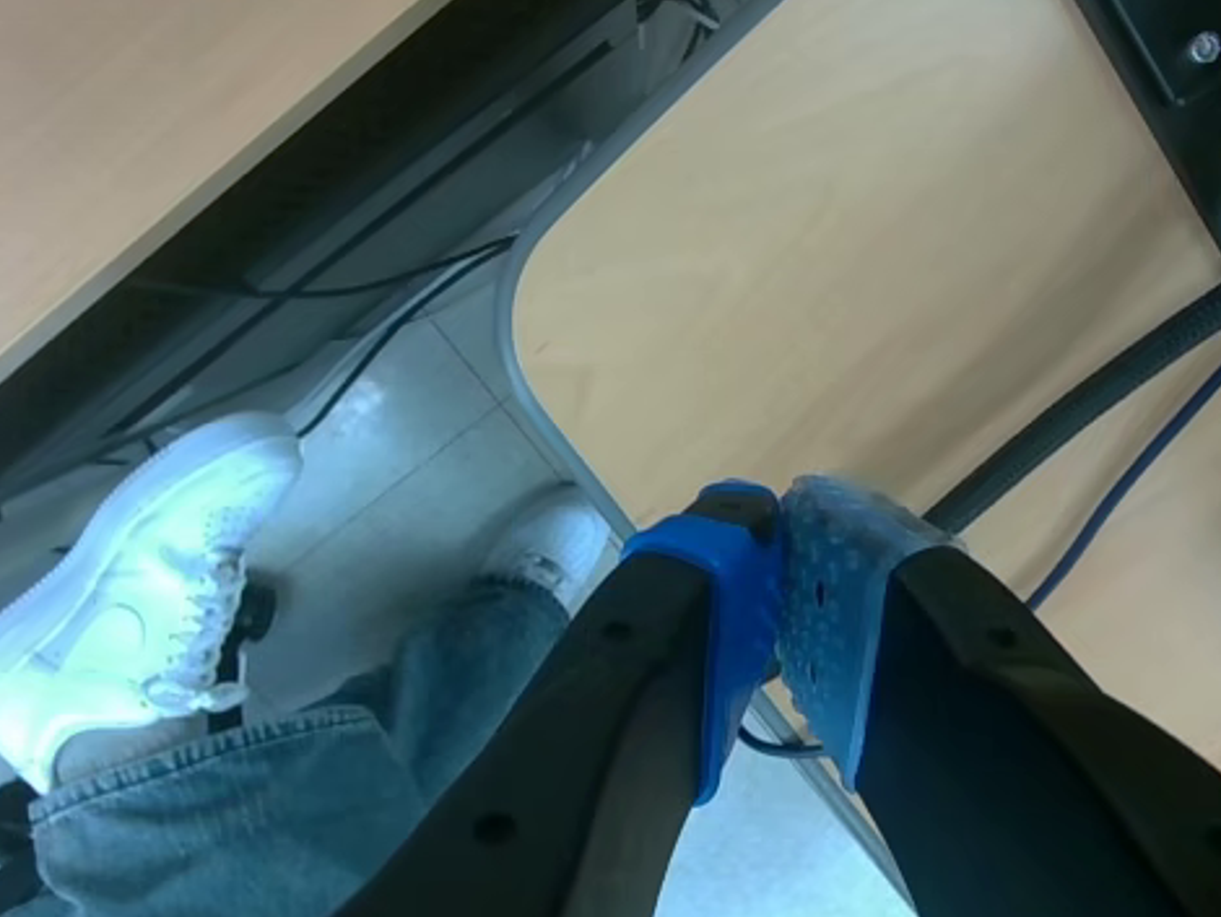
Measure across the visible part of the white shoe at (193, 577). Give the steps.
Real span ≈ 27.0 cm
Endpoints: (12, 765), (299, 469)
Span in the image = √((299 - 12)² + (765 - 469)²) = 412 px
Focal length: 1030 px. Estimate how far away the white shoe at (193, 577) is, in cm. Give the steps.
Distance = focal length · real span / span in the image = 1030 · 27.0 / 412 = 67.5 cm
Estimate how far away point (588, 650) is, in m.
0.089
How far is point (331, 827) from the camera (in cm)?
68.7
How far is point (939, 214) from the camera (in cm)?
36.6
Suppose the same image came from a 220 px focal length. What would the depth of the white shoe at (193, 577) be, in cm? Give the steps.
Distance = focal length · real span / span in the image = 220 · 27.0 / 412 = 14.4 cm
